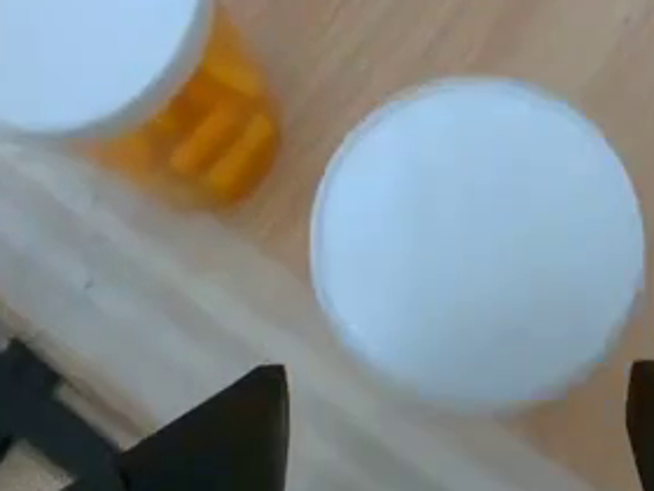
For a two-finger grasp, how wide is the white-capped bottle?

Looks like 0.044 m.

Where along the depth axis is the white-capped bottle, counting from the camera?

I'd say 0.101 m.

